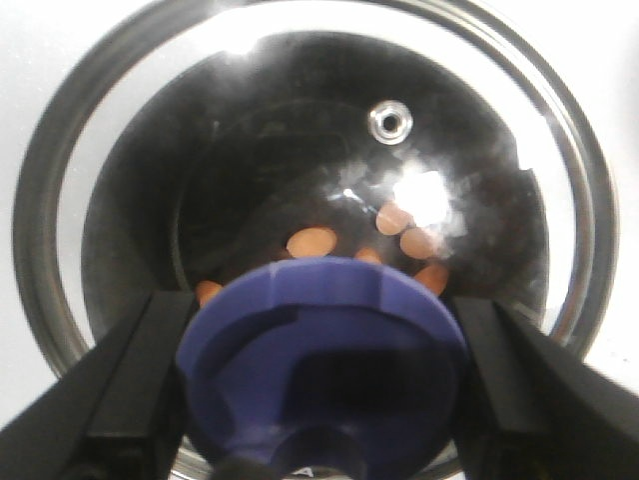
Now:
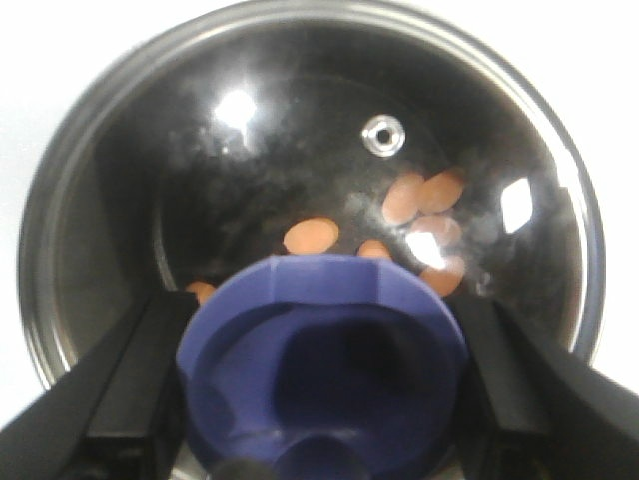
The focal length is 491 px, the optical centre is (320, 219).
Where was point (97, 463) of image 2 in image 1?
on the gripper
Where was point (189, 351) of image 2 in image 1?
moved
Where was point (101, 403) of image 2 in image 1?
on the gripper
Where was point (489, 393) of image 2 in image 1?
on the gripper
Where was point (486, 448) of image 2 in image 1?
on the gripper
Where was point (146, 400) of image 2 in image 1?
on the gripper
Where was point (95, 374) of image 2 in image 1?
on the gripper
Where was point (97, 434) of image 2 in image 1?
on the gripper
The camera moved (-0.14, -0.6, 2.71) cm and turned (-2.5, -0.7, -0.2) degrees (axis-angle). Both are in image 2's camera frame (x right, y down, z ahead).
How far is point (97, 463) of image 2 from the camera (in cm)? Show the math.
Match in image 1: it moves with the camera, so can't triangulate
Depth ≈ 9.4 cm
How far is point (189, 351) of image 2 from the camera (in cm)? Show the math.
Match in image 1: it moved, so can't triangulate
Depth ≈ 10.7 cm
